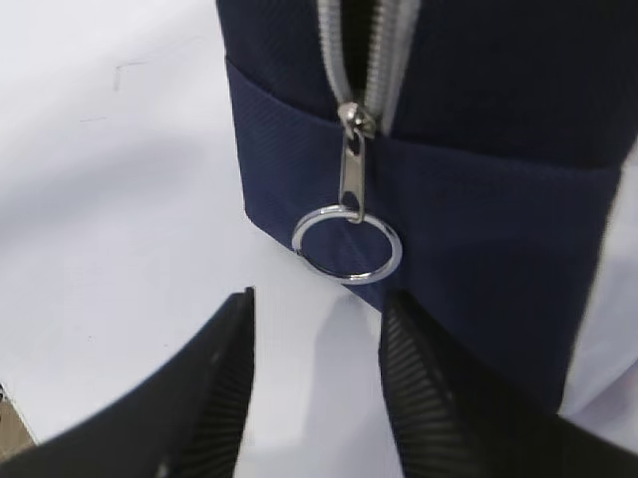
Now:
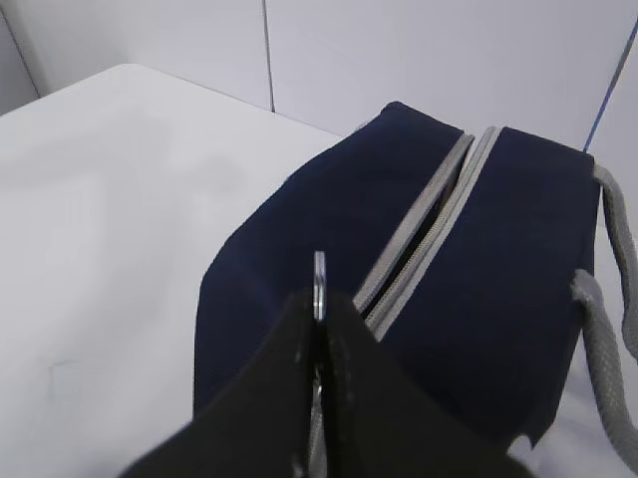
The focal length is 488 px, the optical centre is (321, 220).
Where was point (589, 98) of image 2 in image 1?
out of view
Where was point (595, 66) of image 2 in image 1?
out of view
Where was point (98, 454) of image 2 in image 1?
[166, 141]
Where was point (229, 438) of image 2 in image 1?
on the gripper
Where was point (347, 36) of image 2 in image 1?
out of view
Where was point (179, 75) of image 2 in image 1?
out of view
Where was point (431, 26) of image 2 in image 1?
out of view
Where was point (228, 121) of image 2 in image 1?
out of view
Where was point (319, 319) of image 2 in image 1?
on the gripper
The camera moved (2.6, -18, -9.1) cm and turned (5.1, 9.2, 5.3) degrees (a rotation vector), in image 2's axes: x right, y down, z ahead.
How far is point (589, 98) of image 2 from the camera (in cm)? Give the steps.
Match in image 1: out of view, so can't triangulate
Depth ≈ 46.0 cm
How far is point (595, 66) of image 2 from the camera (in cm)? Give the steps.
Match in image 1: out of view, so can't triangulate
Depth ≈ 44.1 cm
